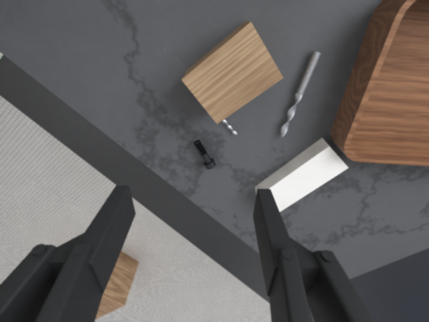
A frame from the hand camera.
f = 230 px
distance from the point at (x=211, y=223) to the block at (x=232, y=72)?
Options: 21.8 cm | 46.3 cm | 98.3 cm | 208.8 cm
21.8 cm
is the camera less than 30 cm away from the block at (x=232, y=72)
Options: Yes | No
Yes
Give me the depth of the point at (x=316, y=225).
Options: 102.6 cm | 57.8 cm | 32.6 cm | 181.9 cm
32.6 cm
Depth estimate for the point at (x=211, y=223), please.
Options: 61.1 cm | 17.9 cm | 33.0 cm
33.0 cm
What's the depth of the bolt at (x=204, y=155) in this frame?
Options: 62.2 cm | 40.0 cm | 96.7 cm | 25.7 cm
25.7 cm
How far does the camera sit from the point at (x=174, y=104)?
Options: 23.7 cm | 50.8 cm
23.7 cm
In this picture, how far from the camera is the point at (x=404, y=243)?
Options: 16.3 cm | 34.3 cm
34.3 cm
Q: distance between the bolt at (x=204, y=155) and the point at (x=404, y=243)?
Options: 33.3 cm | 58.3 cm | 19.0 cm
33.3 cm
